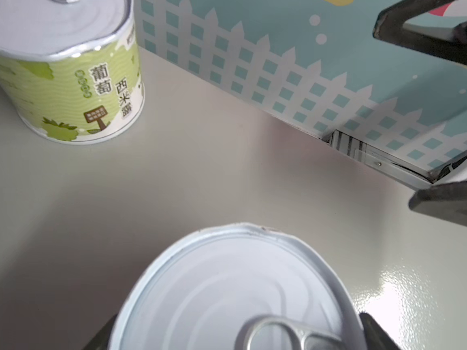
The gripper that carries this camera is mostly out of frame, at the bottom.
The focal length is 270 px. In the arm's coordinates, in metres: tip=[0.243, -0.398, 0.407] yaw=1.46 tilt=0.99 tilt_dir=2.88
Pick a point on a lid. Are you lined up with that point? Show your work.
Lid: pixel (237, 345)
Where the gripper would land if it went straight down: (239, 332)
Gap right in the picture ≈ -0.005 m
Gap up in the picture ≈ -0.004 m
Picture right, in the arm's axes = (cos(yaw), sin(yaw)) = (cos(1.46), sin(1.46)) = (0.111, 0.994)
Picture up, in the arm's axes = (-sin(yaw), cos(yaw)) = (-0.994, 0.111)
Move = gap right · picture right + gap up · picture up = -0.005 · (0.111, 0.994) + (-0.004) · (-0.994, 0.111) = (0.003, -0.005) m
Goal = tip + move = (0.243, -0.398) + (0.003, -0.005) = (0.246, -0.403) m
Distance to move = √(0.003² + (-0.005)²) = 0.006 m
Lined up (within 0.02 m)? 0.006 < 0.02, so yes
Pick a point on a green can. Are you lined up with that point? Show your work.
Green can: pixel (37, 1)
Where the gripper would land if it went straight down: (239, 332)
Gap right in the picture ≈ -0.096 m
Gap up in the picture ≈ 0.124 m
Picture right, in the arm's axes = (cos(yaw), sin(yaw)) = (cos(1.46), sin(1.46)) = (0.111, 0.994)
Picture up, in the arm's axes = (-sin(yaw), cos(yaw)) = (-0.994, 0.111)
Move = gap right · picture right + gap up · picture up = -0.096 · (0.111, 0.994) + 0.124 · (-0.994, 0.111) = (-0.134, -0.082) m
Goal = tip + move = (0.243, -0.398) + (-0.134, -0.082) = (0.109, -0.480) m
Distance to move = √((-0.134)² + (-0.082)²) = 0.157 m
Lined up (within 0.02 m)? 0.157 ≥ 0.02, so no
